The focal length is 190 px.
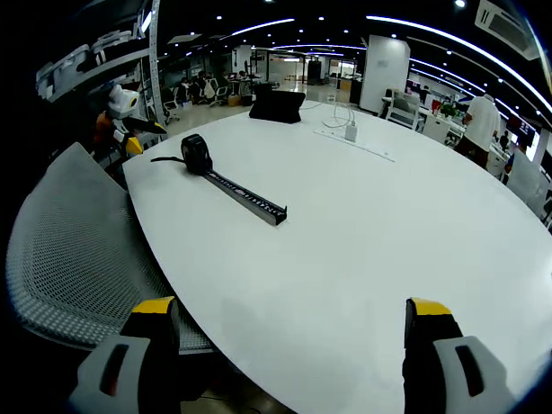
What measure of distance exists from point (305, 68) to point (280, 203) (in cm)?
664.5

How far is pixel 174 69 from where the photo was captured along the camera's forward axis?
4.14m

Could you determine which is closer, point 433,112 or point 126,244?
point 126,244

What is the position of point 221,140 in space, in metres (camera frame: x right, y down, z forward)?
(-0.176, -0.213, 0.574)

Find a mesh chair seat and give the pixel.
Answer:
(73, 252)

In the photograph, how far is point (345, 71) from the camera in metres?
4.76

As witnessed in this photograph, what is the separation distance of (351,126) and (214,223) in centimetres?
49.7

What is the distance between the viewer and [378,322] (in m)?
0.17

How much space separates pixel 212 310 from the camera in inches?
7.54

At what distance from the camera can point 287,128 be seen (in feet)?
2.15

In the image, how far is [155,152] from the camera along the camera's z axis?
556mm

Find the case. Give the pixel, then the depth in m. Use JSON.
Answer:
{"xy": [196, 153], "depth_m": 0.380}

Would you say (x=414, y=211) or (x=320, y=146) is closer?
(x=414, y=211)

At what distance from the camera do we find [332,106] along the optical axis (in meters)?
1.04

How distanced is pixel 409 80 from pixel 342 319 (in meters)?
6.55

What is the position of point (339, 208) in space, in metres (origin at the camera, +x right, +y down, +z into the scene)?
(0.110, 0.002, 0.322)

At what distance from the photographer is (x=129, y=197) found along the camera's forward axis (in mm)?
380

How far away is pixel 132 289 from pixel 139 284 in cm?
1.5
